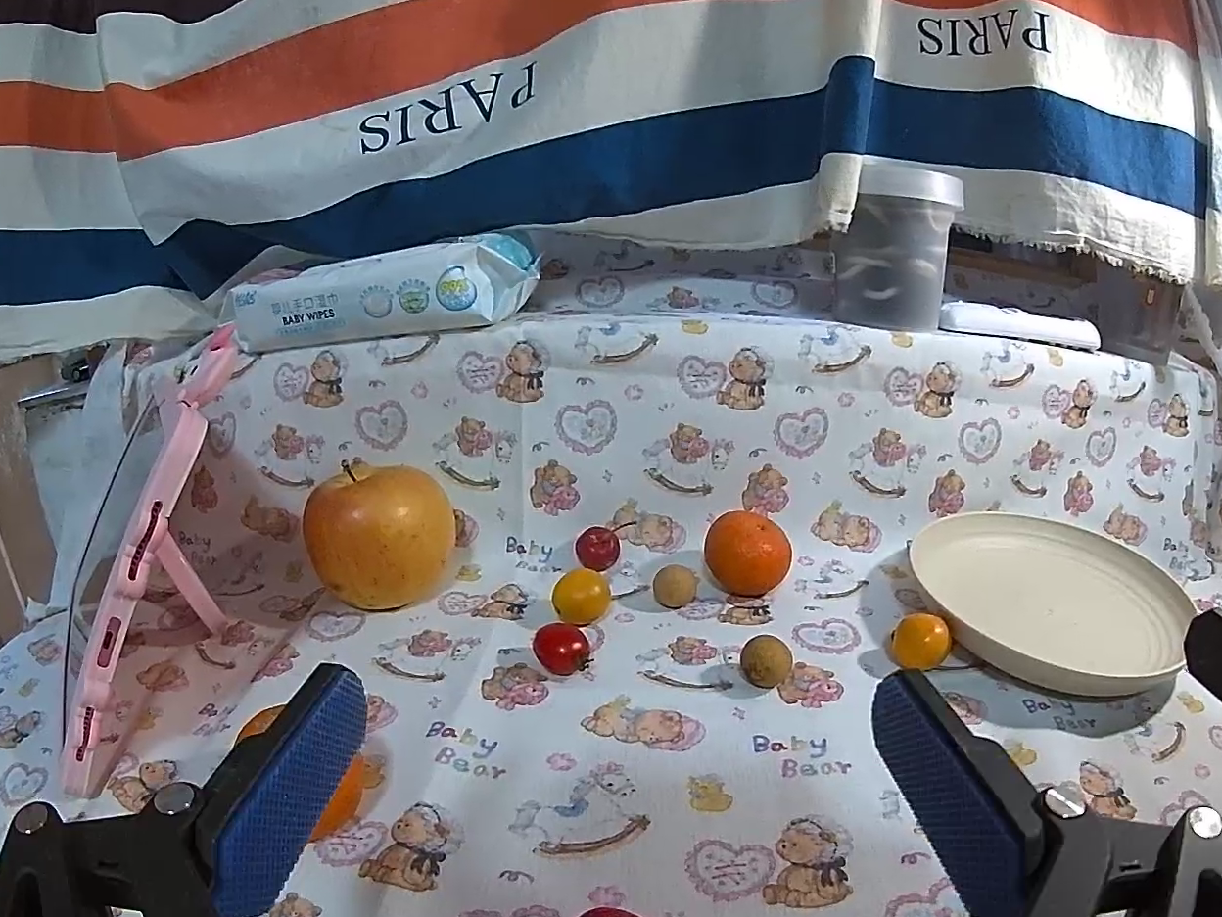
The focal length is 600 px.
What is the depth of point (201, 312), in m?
0.384
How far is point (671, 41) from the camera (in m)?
0.295
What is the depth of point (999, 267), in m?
0.467
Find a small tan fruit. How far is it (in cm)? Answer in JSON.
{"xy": [767, 661], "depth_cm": 24.8}
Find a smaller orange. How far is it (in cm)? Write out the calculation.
Location: (745, 546)
Edge pixels: (714, 520), (777, 584)
Apparent size = √((777 − 714)² + (584 − 520)²) = 90 px
True size ≈ 5.0 cm
Depth = focal length × true size ÷ apparent size = 600 × 5.0 ÷ 90 = 33.3 cm
